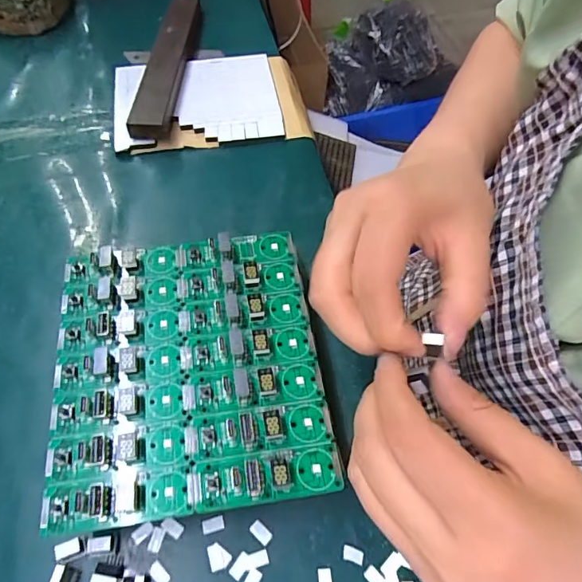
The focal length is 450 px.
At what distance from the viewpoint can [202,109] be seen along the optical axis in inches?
15.11

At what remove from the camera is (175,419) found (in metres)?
0.223

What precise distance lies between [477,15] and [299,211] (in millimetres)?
1837

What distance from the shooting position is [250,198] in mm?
351

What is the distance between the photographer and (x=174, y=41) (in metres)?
0.418

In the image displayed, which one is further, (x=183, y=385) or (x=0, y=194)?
(x=0, y=194)

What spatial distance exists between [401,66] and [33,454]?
3.671 ft

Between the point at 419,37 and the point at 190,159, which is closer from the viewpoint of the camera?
the point at 190,159

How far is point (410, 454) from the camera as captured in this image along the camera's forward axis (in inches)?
6.05

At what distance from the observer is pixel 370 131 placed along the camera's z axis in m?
1.110

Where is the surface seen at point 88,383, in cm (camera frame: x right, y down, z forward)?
(-10.5, 4.8, 23.0)

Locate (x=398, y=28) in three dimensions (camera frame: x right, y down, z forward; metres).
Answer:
(0.249, -0.616, 1.061)

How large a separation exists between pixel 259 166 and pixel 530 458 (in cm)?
28.0

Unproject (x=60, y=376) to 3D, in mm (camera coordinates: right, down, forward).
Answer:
(-121, 45, 230)

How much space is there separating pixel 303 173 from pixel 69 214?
0.186 m

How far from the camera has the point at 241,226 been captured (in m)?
0.338

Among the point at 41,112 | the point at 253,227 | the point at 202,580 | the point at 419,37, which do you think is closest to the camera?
the point at 202,580

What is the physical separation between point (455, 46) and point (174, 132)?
5.615 feet

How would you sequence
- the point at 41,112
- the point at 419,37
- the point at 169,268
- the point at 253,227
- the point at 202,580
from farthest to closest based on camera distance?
the point at 419,37, the point at 41,112, the point at 253,227, the point at 169,268, the point at 202,580

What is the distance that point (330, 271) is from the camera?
0.627 feet

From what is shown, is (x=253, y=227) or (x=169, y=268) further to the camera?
(x=253, y=227)

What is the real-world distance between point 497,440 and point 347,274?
84mm

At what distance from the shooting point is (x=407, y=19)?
1.064 metres
